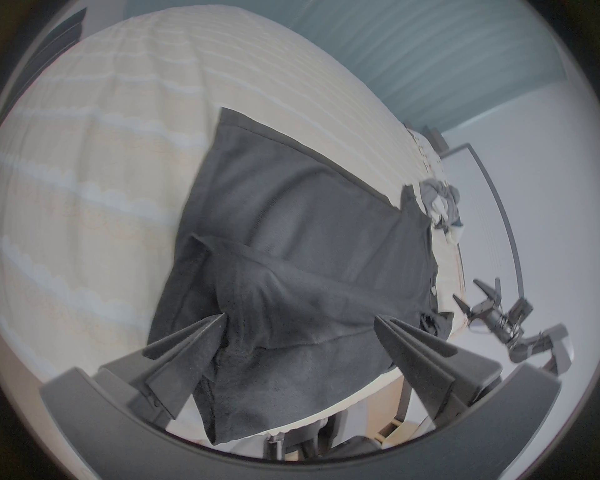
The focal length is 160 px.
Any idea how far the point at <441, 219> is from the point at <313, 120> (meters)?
about 0.615 m
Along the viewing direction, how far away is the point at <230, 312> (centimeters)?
about 10.6 cm
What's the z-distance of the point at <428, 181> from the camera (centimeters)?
about 55.3 cm
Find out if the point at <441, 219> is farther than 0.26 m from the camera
yes
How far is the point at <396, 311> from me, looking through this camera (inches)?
about 8.7 in
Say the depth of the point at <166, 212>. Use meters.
about 0.104 m
